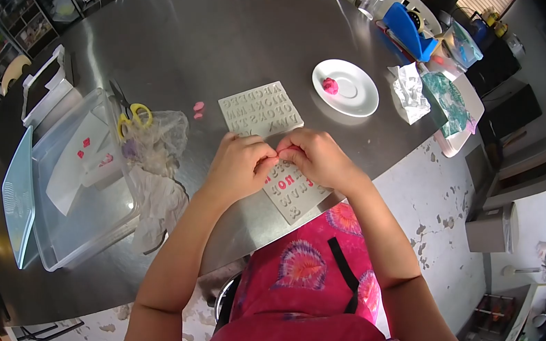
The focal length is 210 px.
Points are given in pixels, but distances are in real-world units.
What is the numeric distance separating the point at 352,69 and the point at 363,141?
6.99 inches

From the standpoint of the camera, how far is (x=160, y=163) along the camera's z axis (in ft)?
1.047

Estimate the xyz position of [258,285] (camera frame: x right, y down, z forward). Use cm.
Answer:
(-2.6, 23.4, 38.7)

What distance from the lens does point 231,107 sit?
0.367 metres

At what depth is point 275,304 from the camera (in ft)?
1.021

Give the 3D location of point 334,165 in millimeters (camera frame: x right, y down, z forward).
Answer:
(79, -7, 267)

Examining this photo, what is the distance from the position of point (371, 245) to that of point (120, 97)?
0.551m

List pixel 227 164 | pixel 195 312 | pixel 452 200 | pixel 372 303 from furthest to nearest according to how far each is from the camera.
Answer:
pixel 452 200
pixel 195 312
pixel 372 303
pixel 227 164

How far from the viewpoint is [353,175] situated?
26.7 centimetres

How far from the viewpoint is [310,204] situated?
334 mm

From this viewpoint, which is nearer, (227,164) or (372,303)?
(227,164)

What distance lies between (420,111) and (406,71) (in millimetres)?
119

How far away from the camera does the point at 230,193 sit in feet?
0.875

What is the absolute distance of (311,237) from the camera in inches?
19.51

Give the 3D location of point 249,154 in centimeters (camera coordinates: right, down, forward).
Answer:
(-2.9, -2.0, 26.4)

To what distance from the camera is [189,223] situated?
0.255 metres

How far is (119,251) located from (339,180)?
0.377m

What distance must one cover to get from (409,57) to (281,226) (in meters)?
0.684

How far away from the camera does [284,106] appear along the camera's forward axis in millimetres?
378

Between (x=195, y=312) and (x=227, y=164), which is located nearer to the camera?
(x=227, y=164)

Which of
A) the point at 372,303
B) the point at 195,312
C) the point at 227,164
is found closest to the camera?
the point at 227,164

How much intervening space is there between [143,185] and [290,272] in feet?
1.060

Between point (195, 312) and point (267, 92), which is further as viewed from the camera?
point (195, 312)
